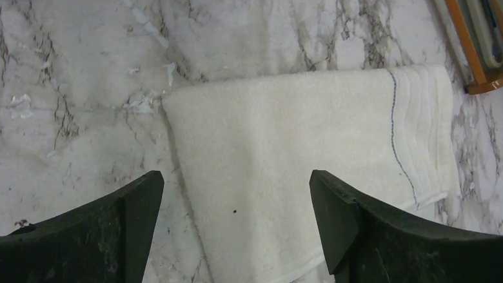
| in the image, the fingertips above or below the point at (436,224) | Above |
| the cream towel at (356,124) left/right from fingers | Right by 11 cm |
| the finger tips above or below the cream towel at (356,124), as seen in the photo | Below |
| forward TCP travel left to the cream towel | 9 cm |
